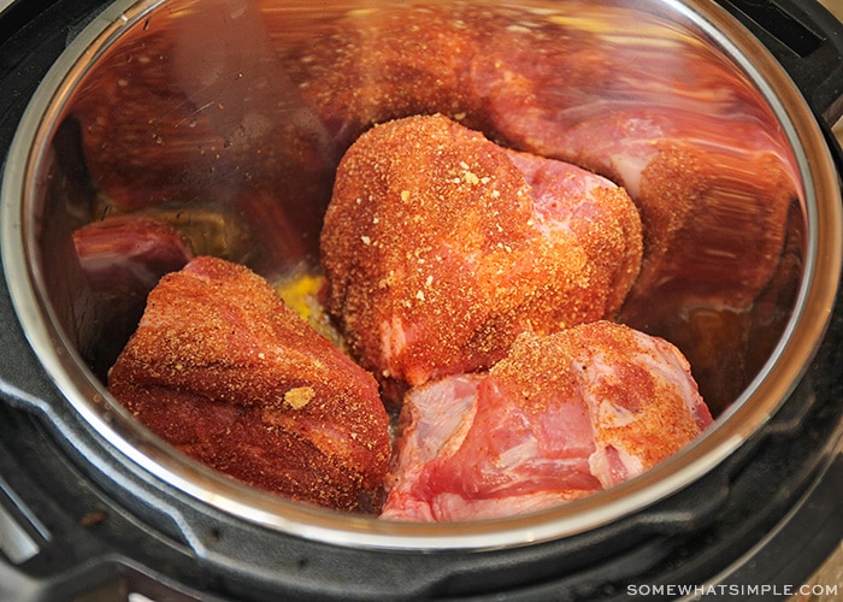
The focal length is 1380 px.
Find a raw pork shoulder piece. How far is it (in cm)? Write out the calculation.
Position in the image: (543, 426)
Edges: (387, 479), (690, 376)
Apparent size = sqrt((690 - 387)^2 + (479 - 376)^2) = 320 px
Actual size ≈ 9.0 cm
Distance = focal length * actual size / apparent size = 1380 * 9.0 / 320 = 38.8 cm
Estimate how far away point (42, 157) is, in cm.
37.0
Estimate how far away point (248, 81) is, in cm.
44.4
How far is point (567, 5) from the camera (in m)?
0.428
